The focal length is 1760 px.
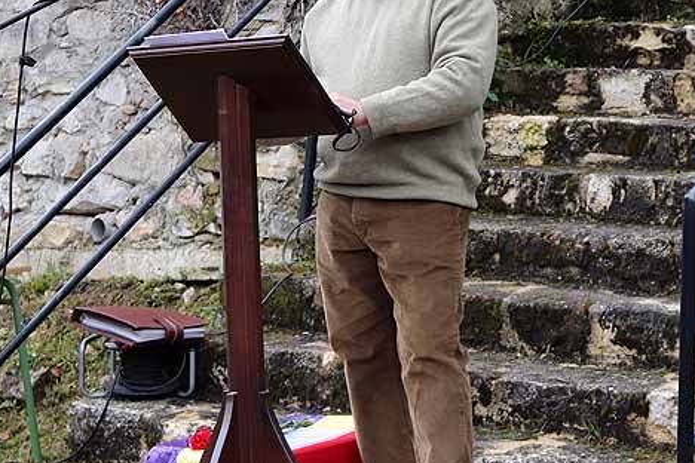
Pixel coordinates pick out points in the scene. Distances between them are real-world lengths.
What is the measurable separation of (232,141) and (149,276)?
10.0 feet

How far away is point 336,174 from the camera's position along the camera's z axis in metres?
3.71

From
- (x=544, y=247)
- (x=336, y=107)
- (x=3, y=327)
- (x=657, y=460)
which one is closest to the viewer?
(x=336, y=107)

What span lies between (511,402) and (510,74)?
5.67ft

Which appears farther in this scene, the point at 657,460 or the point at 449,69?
the point at 657,460

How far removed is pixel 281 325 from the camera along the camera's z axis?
5761 millimetres

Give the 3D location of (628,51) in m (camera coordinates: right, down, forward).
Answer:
(1.01, -0.65, 6.29)

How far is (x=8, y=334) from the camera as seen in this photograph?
22.3 ft

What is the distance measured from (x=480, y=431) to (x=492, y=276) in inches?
29.5

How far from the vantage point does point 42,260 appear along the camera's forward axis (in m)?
6.75

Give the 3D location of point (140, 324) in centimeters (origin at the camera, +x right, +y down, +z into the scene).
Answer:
(-63, 28, 542)

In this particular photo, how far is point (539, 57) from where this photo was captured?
6.39 m

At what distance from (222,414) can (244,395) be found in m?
0.06

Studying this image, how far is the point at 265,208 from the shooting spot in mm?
6074

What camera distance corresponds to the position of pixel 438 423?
3.61 m

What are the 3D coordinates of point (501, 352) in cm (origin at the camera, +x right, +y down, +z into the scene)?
(45, 36, 520)

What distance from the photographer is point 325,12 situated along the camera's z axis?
12.7ft

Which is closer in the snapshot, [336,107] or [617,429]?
[336,107]

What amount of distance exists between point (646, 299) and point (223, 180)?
1.99 meters

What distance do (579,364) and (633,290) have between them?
0.34m

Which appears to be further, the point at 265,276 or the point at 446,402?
the point at 265,276

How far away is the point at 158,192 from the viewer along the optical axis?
557 centimetres

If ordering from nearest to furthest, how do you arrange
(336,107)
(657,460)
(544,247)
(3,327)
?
(336,107) → (657,460) → (544,247) → (3,327)
